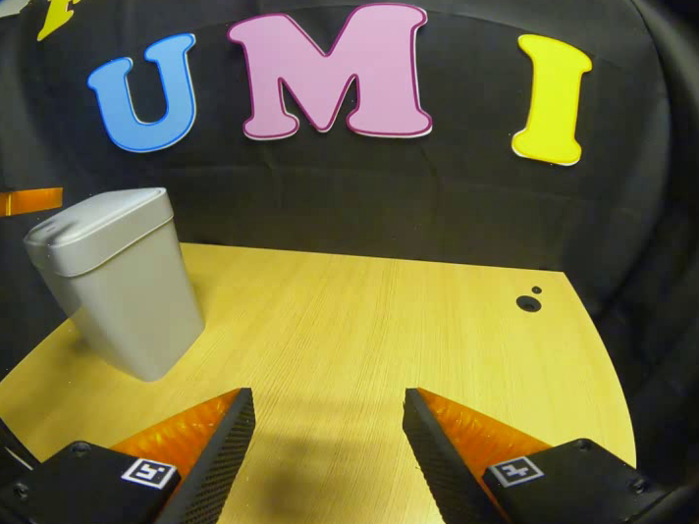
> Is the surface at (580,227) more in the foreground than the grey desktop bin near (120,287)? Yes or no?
no
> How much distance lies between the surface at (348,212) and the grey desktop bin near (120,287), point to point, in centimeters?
I get 49.1 cm.
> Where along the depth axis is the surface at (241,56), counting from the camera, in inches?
Its depth is about 18.1 in.
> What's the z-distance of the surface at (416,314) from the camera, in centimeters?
Depth: 59.5 cm.
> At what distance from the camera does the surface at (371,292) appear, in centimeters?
About 65.6 cm.
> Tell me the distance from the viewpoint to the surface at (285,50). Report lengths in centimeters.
About 45.1 cm.
